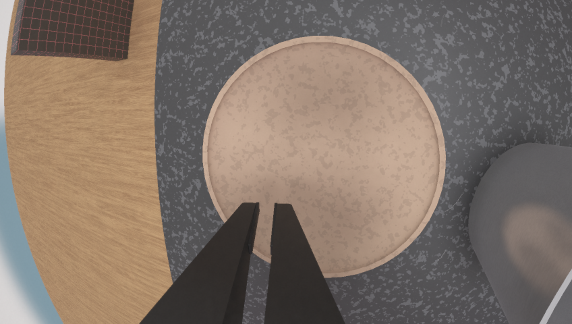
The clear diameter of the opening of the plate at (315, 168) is 151 mm.
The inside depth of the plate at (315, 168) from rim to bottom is 9 mm.
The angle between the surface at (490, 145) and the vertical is 90 degrees.
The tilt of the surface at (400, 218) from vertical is 75 degrees.
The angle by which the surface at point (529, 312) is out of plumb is 1 degree.
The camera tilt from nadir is 20 degrees.
